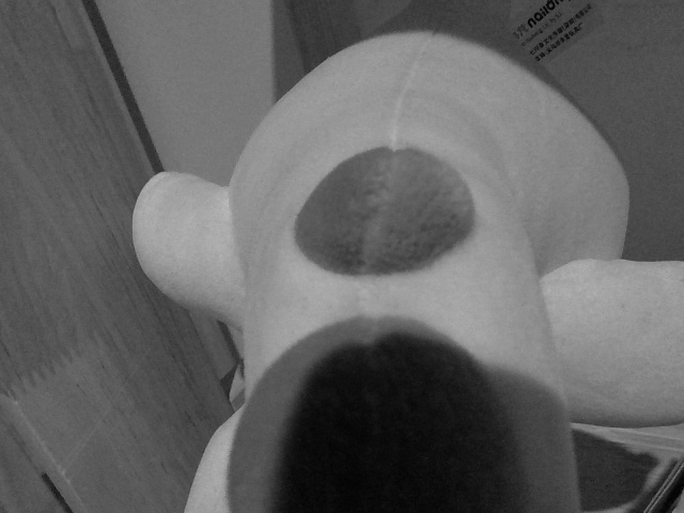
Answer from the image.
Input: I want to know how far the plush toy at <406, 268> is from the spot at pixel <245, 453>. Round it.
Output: 0.03 meters
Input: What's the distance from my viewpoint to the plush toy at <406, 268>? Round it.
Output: 0.06 meters
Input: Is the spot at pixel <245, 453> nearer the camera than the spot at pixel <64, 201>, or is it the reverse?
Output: The spot at pixel <245, 453>
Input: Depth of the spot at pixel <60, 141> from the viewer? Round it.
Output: 0.14 meters
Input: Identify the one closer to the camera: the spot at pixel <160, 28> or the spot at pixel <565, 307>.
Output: The spot at pixel <565, 307>
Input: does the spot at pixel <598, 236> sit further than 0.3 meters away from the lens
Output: Nope
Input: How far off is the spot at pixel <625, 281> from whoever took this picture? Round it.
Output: 0.09 meters
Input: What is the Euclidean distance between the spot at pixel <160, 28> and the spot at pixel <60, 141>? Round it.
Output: 0.37 meters
